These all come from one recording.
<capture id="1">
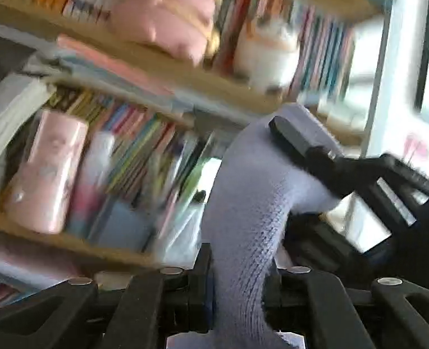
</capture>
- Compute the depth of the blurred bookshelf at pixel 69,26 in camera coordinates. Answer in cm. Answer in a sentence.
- Along the camera's viewing axis, the blurred bookshelf at pixel 69,26 is 53.6 centimeters out.
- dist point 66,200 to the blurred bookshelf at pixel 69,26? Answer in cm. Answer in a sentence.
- The segment joining point 66,200 and the blurred bookshelf at pixel 69,26 has a length of 24.2 centimeters.
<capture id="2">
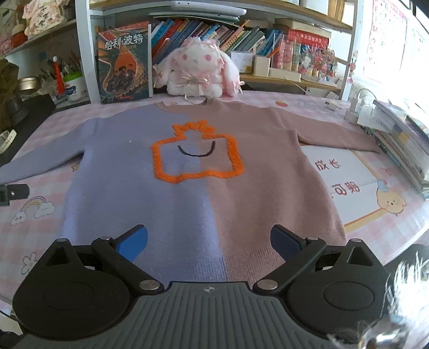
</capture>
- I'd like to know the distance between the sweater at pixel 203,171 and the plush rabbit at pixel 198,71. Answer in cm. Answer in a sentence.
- From the sweater at pixel 203,171 to the plush rabbit at pixel 198,71 it is 33.5 centimeters.
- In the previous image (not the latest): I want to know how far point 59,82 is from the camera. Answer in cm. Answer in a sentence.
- Looking through the camera, point 59,82 is about 56.6 centimeters away.
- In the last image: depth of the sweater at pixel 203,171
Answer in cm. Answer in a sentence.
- The sweater at pixel 203,171 lies at roughly 28.4 centimeters from the camera.
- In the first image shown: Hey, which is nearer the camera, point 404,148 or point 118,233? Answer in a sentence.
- Of point 118,233 and point 404,148, the one nearer the lens is point 118,233.
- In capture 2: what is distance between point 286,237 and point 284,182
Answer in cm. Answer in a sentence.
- The segment joining point 286,237 and point 284,182 has a length of 18.7 centimeters.
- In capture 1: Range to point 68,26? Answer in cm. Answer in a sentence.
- Seen from the camera, point 68,26 lies at a depth of 53.5 centimeters.
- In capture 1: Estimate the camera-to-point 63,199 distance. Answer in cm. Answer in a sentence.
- In camera coordinates, point 63,199 has a depth of 56.0 centimeters.
